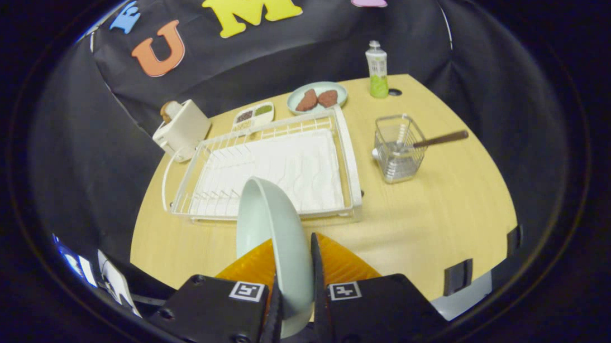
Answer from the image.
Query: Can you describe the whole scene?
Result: A light wooden table holds a white dish rack, a white toaster, a wire basket, a bottle and some dishes. A gripper in the foreground is holding a pale blue-green plate. Dark fabric hangs behind the table, with colorful letters on it.
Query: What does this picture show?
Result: A gripper holds a pale plate over a wooden table with a white dish rack and other kitchen items on it.
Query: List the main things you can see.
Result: Plates, dish rack, toaster, divided dish, bottle, wire basket, table, colorful letters, gripper
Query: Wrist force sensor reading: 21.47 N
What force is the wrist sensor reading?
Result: The wrist sensor reads 21.47 N.
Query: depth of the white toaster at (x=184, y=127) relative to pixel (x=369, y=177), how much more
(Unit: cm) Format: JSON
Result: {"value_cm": 16}
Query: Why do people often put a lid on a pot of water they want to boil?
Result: A lid keeps the heat in, so the water boils sooner.
